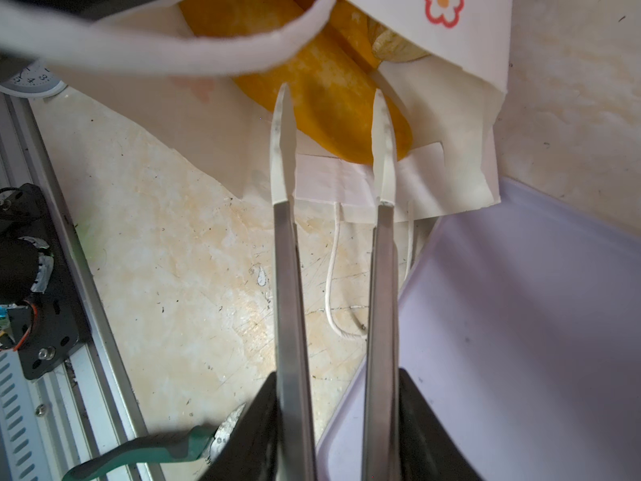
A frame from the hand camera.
**Question:** For this image, is the point at [476, 249] less than 31 centimetres away from the camera?
[A] Yes [B] No
**Answer:** A

**Question:** camera to the point at [637, 435] distance pls
[A] 7.9 centimetres [B] 3.7 centimetres [C] 16.6 centimetres
**Answer:** C

**Question:** Which has the lower depth value, the point at [158, 426] or the point at [617, 245]?
[A] the point at [617, 245] [B] the point at [158, 426]
**Answer:** A

**Question:** What is the distance between the camera and the point at [495, 406]?
[A] 59.8 centimetres [B] 18.8 centimetres [C] 106.8 centimetres [D] 33.5 centimetres
**Answer:** B

**Question:** Please compute the straight-line distance between the point at [476, 249] and the point at [637, 435].
[A] 14.5 centimetres [B] 25.6 centimetres
**Answer:** A

